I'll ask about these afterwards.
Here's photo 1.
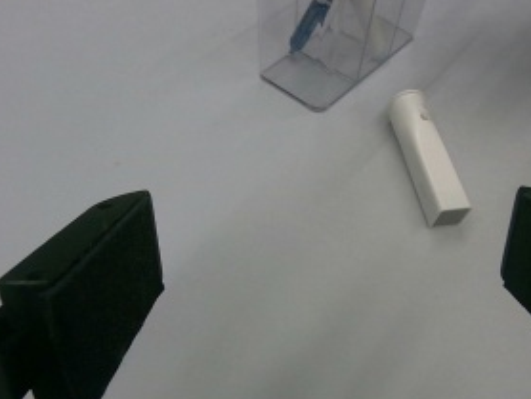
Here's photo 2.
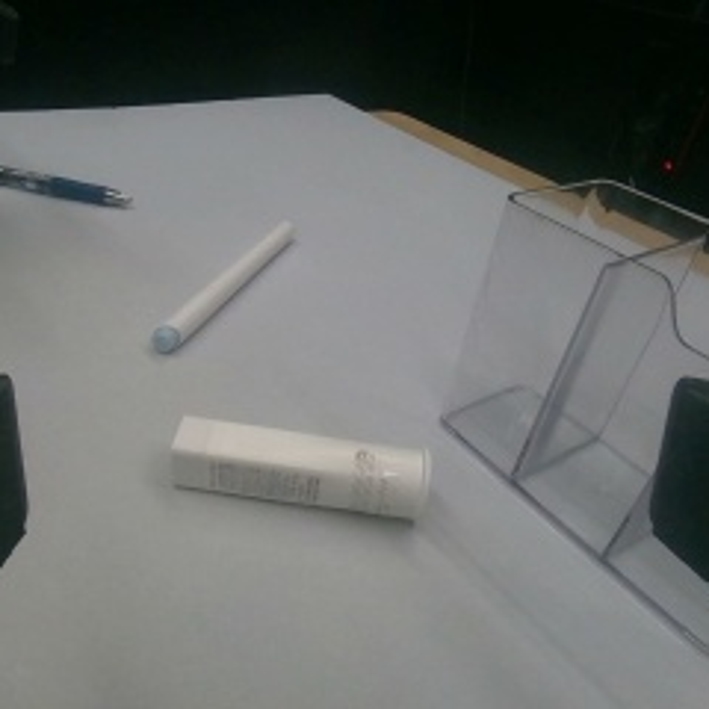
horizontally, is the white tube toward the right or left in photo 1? right
